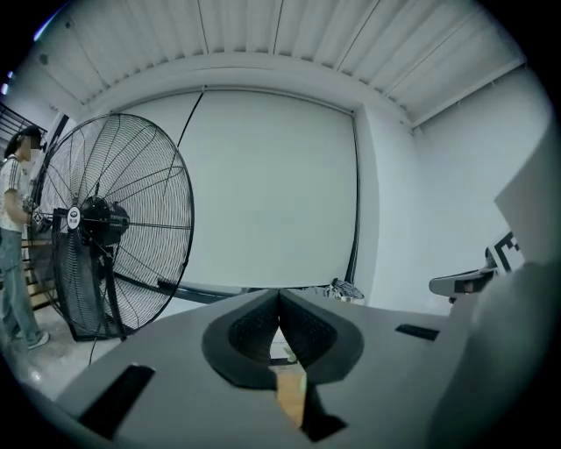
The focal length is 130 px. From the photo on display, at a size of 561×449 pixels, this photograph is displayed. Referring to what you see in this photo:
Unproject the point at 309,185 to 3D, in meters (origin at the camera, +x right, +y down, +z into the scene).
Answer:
(0.242, -0.316, 0.968)

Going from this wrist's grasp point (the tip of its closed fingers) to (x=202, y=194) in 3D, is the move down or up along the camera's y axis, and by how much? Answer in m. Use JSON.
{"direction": "up", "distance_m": 0.276}

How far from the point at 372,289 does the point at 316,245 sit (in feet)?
1.834

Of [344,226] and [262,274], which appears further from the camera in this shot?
[344,226]

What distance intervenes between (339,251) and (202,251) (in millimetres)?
1027

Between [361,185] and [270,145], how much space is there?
86.3 centimetres

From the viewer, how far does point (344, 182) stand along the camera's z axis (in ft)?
3.394

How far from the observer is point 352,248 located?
3.425ft

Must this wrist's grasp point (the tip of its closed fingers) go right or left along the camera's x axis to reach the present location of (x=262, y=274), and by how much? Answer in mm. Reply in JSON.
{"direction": "left", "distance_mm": 116}

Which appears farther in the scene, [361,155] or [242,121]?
[361,155]

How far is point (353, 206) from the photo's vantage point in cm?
105.1

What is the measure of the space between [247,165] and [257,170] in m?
0.080

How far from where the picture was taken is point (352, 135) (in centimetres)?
107.7

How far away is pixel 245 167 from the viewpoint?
2.881 ft

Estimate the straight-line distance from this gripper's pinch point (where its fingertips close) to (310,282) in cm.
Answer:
96.1

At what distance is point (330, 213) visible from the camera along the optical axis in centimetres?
100.2

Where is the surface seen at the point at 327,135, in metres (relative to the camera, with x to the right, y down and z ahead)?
(0.445, -0.826, 1.014)

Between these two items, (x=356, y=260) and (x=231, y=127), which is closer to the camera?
(x=231, y=127)

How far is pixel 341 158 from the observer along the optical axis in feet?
3.399

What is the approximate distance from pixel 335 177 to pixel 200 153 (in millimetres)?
1077

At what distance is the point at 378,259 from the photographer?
825mm

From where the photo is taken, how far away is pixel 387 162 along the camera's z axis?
0.884 meters

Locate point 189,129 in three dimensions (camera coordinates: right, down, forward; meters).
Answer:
(-0.709, -0.785, 0.801)

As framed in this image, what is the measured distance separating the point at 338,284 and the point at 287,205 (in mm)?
729

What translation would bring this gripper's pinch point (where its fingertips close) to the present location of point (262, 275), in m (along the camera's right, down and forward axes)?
(-0.116, 0.288, 0.774)
